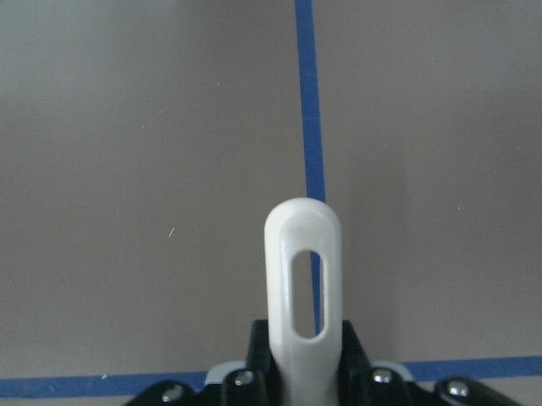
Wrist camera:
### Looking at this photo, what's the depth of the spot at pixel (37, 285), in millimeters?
198

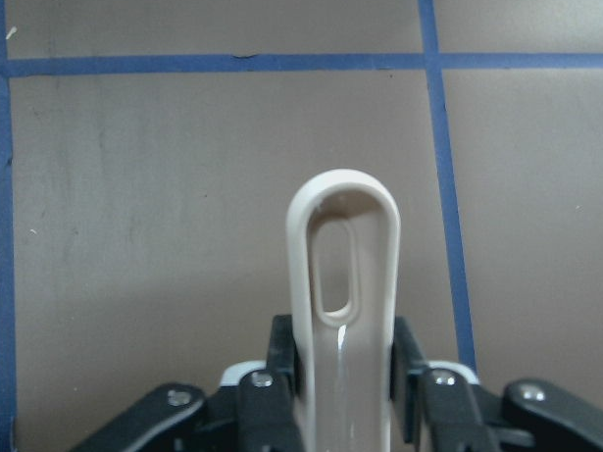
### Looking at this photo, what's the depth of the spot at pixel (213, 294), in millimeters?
240

